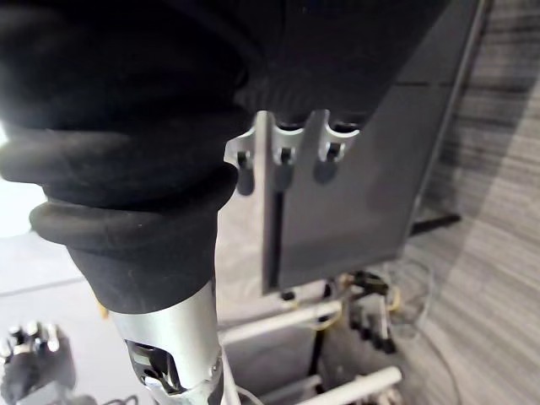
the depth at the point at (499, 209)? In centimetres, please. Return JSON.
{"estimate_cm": 59.3}
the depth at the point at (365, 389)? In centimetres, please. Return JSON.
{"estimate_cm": 96.0}
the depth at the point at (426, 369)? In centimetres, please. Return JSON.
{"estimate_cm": 88.8}
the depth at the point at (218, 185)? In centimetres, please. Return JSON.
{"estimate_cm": 6.5}
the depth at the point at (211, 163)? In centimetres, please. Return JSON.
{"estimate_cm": 6.0}
